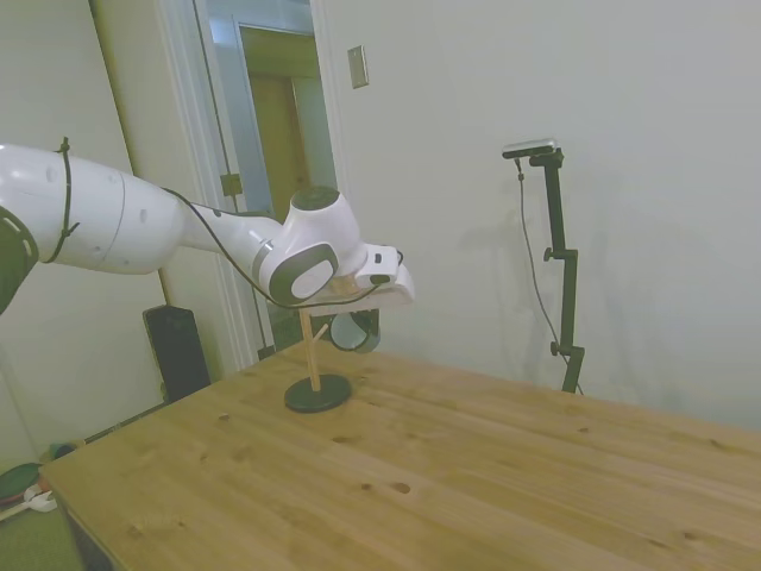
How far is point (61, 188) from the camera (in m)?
0.427
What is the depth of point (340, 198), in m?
0.672
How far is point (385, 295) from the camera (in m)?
0.805
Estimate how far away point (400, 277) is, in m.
0.768
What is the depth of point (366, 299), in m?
0.813
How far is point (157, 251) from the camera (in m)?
0.504
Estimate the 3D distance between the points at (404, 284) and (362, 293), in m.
0.080
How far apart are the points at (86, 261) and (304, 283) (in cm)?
27.2
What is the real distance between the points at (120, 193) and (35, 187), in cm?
7.1
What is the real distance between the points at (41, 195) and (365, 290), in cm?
48.2
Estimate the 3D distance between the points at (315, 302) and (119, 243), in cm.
39.1
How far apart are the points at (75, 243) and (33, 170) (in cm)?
7.1
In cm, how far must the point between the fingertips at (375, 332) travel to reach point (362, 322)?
5.1
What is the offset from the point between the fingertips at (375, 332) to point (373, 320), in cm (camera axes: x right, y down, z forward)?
-0.2, -2.7, -4.6
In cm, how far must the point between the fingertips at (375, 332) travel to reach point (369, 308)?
8.9
